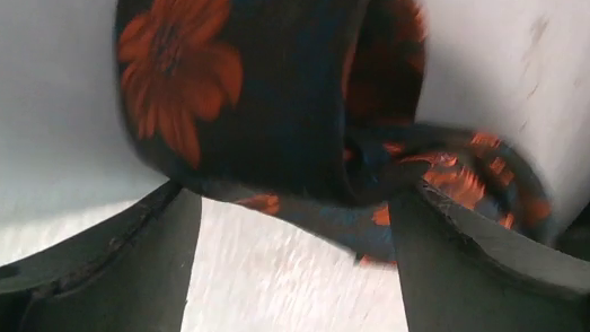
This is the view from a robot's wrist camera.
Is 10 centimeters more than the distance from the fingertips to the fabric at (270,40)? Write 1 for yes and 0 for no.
1
